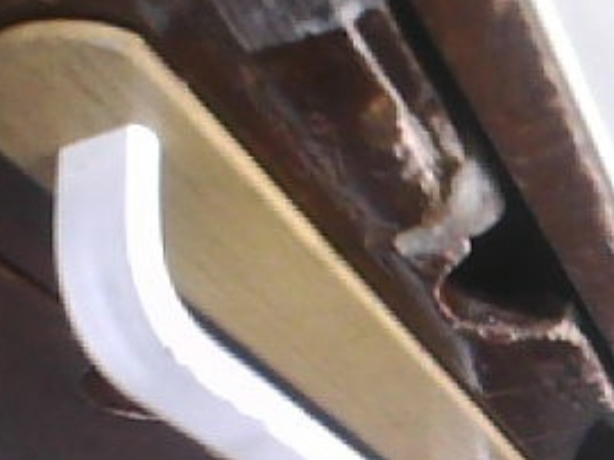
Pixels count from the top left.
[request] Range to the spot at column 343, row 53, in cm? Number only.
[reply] 14.5
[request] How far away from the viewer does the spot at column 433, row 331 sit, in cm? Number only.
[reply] 21.3
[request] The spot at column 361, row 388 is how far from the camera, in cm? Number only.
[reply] 22.4
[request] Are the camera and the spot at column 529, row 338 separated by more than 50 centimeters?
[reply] No.
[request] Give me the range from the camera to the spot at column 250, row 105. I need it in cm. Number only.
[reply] 15.3
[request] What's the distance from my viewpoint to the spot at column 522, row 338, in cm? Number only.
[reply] 22.1
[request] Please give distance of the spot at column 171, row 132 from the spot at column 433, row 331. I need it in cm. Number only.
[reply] 8.2
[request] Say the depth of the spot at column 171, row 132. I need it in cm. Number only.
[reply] 15.2
